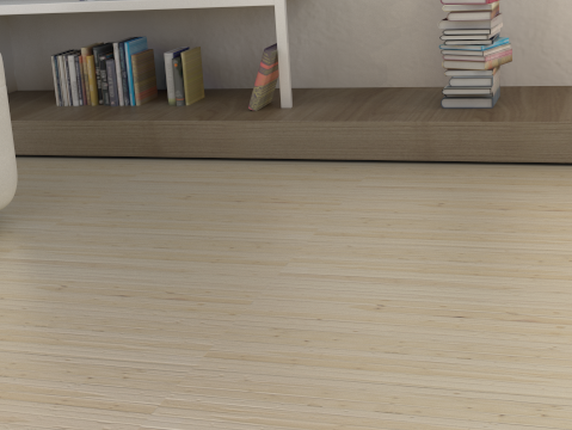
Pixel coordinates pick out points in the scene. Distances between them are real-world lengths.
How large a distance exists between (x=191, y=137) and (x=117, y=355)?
1892 mm

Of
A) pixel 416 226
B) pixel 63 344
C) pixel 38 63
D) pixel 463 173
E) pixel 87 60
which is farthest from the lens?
pixel 38 63

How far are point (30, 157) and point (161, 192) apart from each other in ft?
3.18

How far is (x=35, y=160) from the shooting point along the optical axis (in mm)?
4459

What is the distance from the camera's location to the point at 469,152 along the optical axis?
3.92 m

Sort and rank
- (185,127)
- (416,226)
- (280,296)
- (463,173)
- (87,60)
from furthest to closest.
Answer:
(87,60) > (185,127) > (463,173) > (416,226) > (280,296)

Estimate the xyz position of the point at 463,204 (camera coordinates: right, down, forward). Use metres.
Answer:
(0.58, -0.03, 3.45)

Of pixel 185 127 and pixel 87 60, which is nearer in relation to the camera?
pixel 185 127

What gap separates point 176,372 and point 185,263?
735 mm

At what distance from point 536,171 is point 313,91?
1.25 metres

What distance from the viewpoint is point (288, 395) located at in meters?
2.22

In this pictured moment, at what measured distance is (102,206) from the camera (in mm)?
3712

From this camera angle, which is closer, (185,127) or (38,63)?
(185,127)

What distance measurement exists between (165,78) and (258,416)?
3.08 meters

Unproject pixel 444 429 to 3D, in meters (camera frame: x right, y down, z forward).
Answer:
(0.30, 0.41, 2.05)

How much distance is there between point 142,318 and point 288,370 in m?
0.51

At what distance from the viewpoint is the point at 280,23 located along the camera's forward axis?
4.26 metres

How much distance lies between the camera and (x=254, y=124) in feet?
13.6

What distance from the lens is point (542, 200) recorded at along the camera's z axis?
3450mm

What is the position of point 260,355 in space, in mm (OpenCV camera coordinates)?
(-58, 319, 2423)

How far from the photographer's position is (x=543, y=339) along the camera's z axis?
94.9 inches

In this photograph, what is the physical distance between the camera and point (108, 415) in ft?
7.17

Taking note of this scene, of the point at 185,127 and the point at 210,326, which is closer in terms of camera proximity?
the point at 210,326
